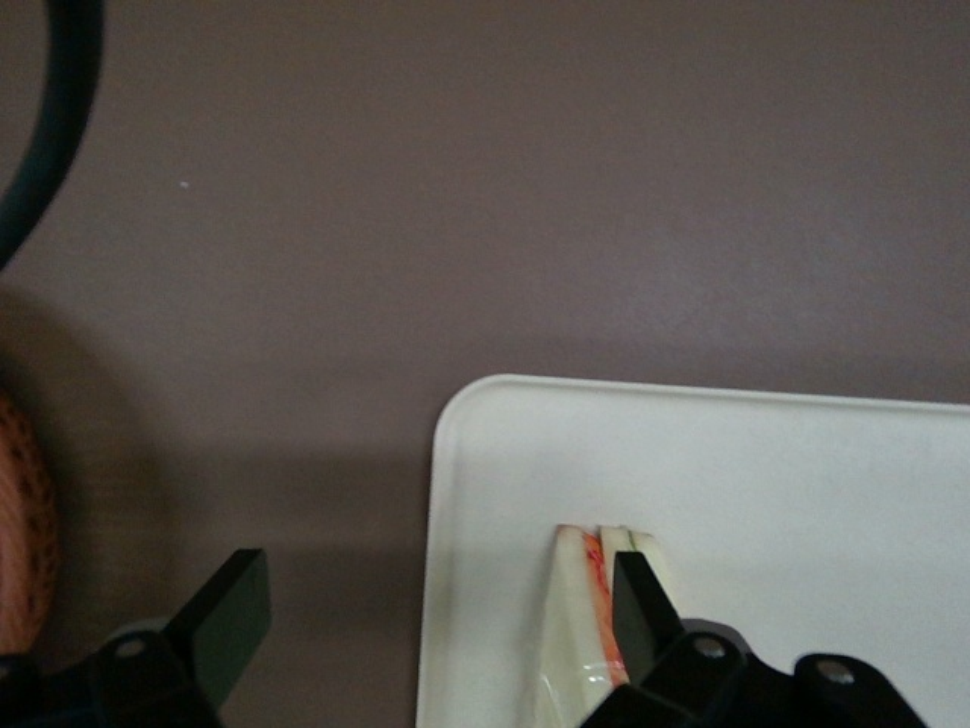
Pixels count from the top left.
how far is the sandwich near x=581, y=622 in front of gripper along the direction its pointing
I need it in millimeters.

About 56mm, forward only.

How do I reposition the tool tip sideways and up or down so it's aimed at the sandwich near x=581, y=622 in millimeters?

Just 48mm to the right and 55mm down.

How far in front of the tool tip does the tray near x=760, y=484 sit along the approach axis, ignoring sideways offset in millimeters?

Approx. 111mm.

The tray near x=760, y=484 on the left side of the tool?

Nope.

